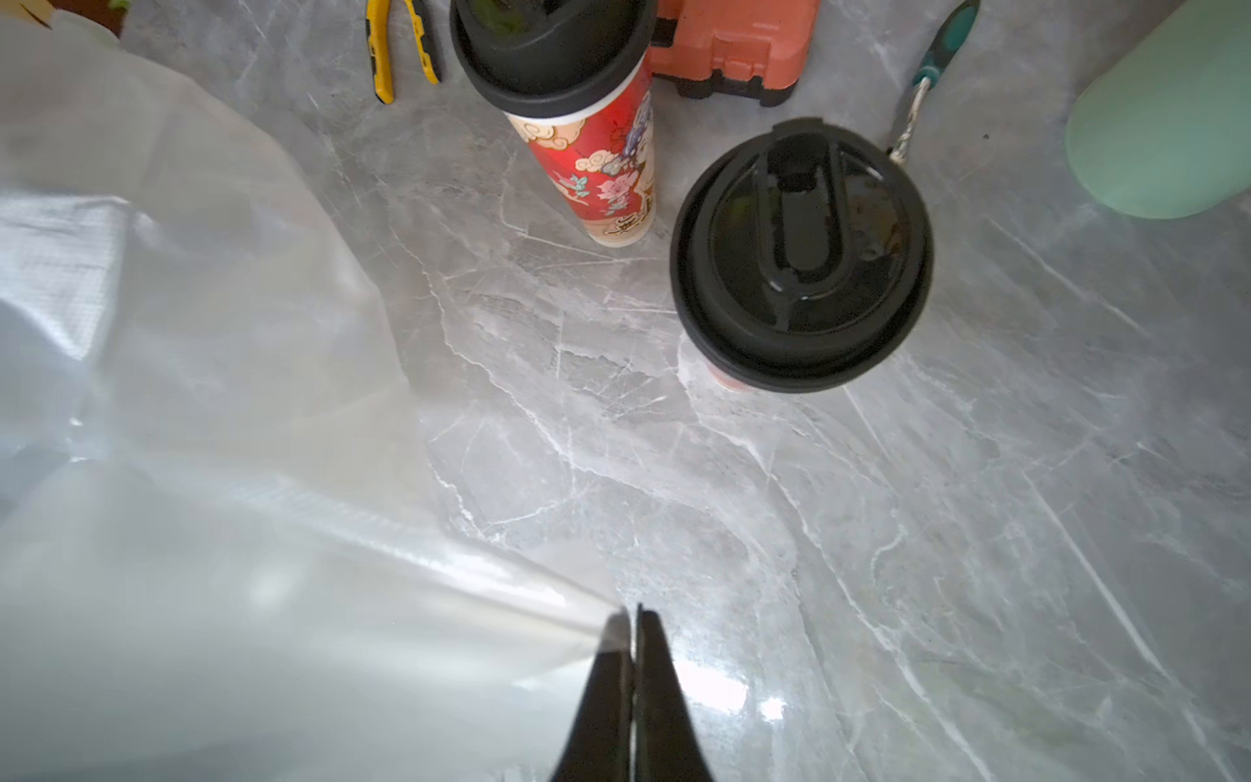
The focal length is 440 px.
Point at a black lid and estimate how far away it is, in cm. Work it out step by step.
Pixel: (801, 264)
Edges: (739, 145), (862, 371)
Size in the image = √((862 − 739)² + (371 − 145)²) = 257 px
Actual size ≈ 8.2 cm
Depth = focal length × actual size ÷ size in the image = 440 × 8.2 ÷ 257 = 14.0 cm
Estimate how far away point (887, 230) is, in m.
0.140
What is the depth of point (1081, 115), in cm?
29.3
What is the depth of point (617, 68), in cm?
17.6
